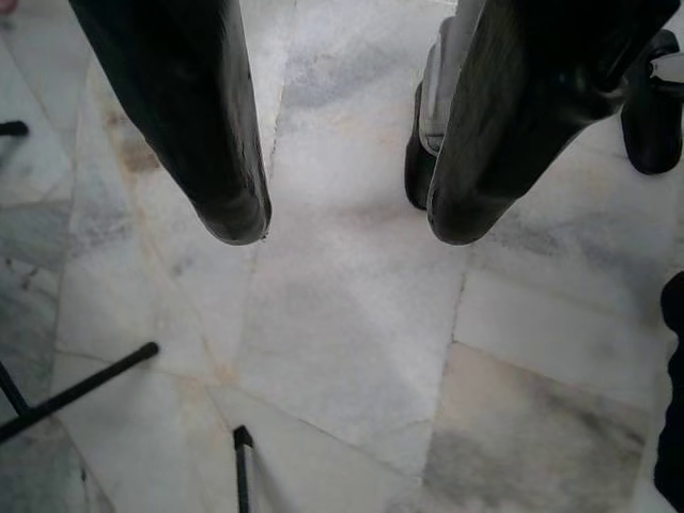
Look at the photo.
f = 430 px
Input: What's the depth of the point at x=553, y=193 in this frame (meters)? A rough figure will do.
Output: roughly 0.59 m
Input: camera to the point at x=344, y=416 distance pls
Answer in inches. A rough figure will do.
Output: roughly 25 in
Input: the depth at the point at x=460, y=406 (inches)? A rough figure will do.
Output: roughly 24 in
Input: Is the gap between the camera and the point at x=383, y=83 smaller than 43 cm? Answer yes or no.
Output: no
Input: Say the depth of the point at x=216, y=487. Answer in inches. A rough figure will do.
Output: roughly 27 in
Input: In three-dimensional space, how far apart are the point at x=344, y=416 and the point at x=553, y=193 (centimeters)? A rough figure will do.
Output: roughly 44 cm
